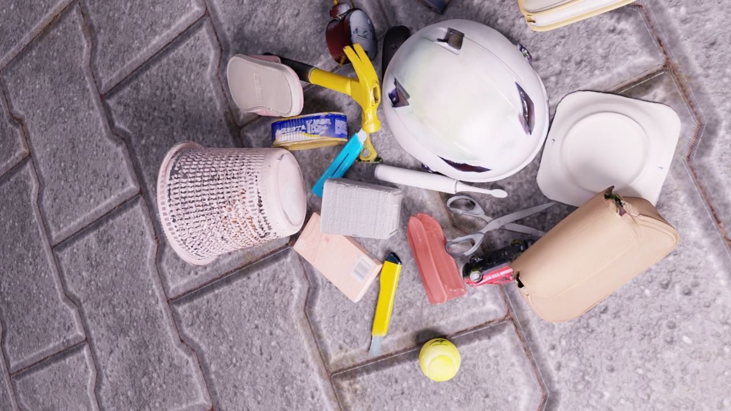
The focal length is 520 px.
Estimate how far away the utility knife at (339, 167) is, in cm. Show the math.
Edge pixels: (365, 132), (316, 195)
Physical size across the view ≈ 13.8 cm
Size in the image = √((365 − 316)² + (195 − 132)²) = 80 px
Distance = focal length × physical size ÷ size in the image = 520 × 13.8 ÷ 80 = 89.7 cm
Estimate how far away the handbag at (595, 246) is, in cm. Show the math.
Edge pixels: (525, 300), (655, 208)
Physical size across the view ≈ 21.2 cm
Size in the image = √((655 − 525)² + (300 − 208)²) = 159 px
Distance = focal length × physical size ÷ size in the image = 520 × 21.2 ÷ 159 = 69.3 cm
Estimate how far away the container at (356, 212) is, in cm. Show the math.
Edge pixels: (320, 209), (400, 209)
Physical size across the view ≈ 13.2 cm
Size in the image = 400 − 320 = 80 px
Distance = focal length × physical size ÷ size in the image = 520 × 13.2 ÷ 80 = 85.8 cm
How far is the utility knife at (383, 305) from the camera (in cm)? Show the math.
Edge pixels: (394, 252), (372, 357)
Physical size across the view ≈ 18.4 cm
Size in the image = √((394 − 372)² + (357 − 252)²) = 107 px
Distance = focal length × physical size ÷ size in the image = 520 × 18.4 ÷ 107 = 89.4 cm
